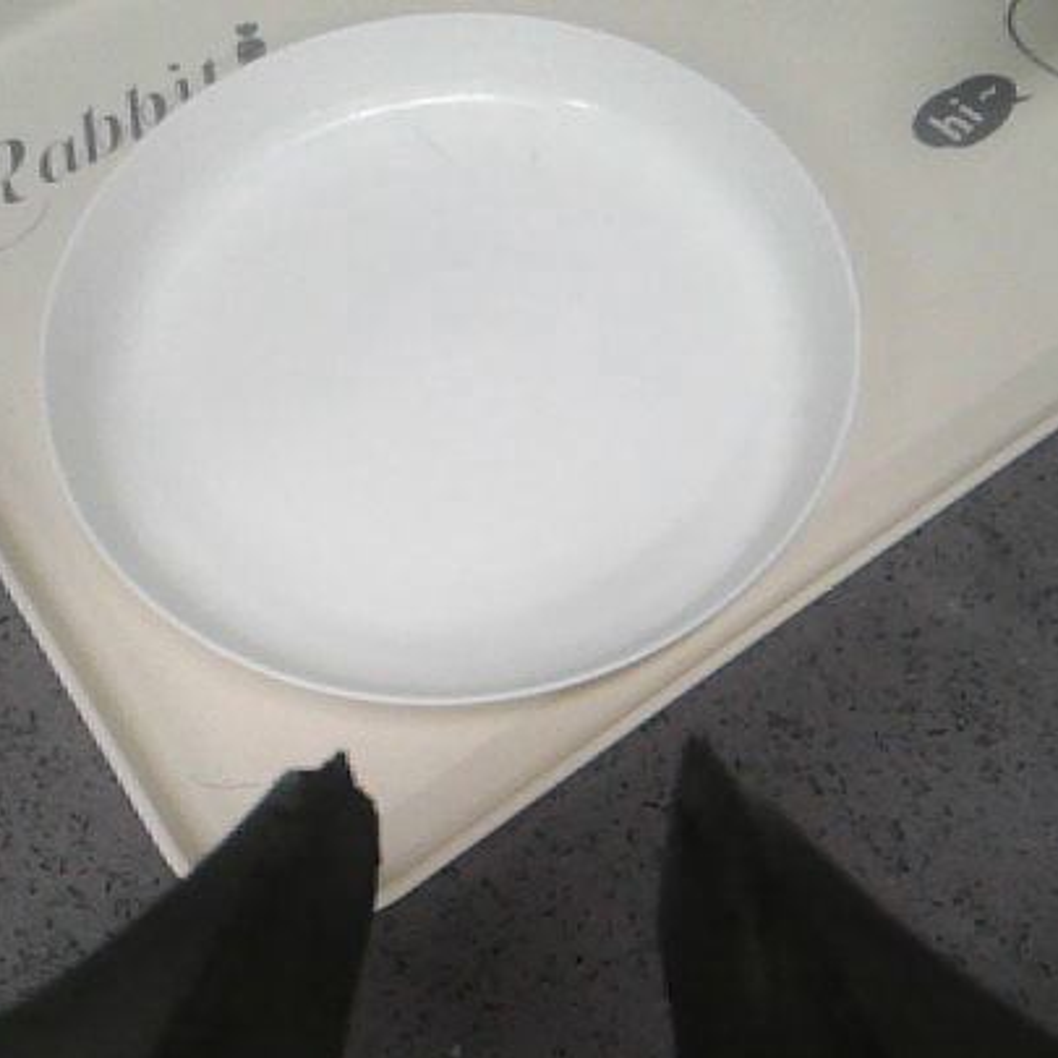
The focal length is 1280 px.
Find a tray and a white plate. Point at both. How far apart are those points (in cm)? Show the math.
Tray: pixel (1041, 233), depth ≈ 32.0 cm
White plate: pixel (453, 327), depth ≈ 31.3 cm
Difference in the image plane ≈ 14.7 cm
Depth difference = 32.0 - 31.3 = 0.7 cm
Distance = √(difference in the image plane² + depth difference²) = √(14.7² + 0.7²) = 14.7 cm
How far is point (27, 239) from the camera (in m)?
0.330
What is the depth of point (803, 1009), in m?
0.087
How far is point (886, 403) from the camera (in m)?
0.302
